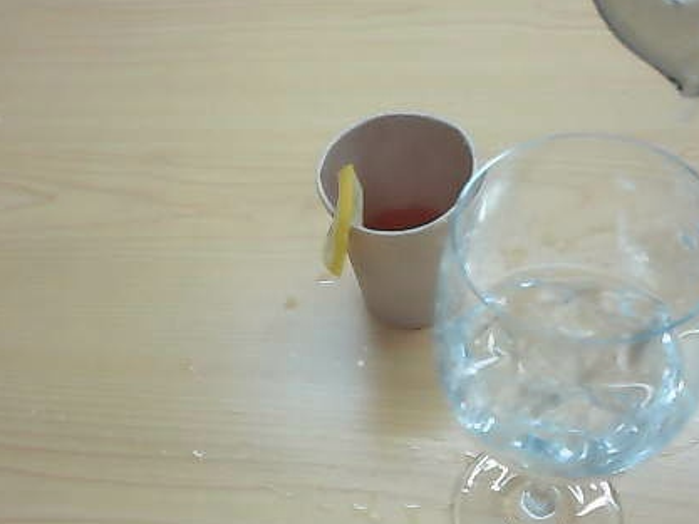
[request] Could you estimate how far the spot at pixel 257,477 is from the camera (mm)? A rough figure will do. Leave out the unit.
[reply] 363
[request] Could you estimate how far the beige paper cup at 401,216 is from the camera (mm)? A rough figure will do. Leave out the unit.
[reply] 409
[request] Could you estimate how far the spot at pixel 540,126 is from the camera (mm)? A rough figure will do. Leave out the unit.
[reply] 484
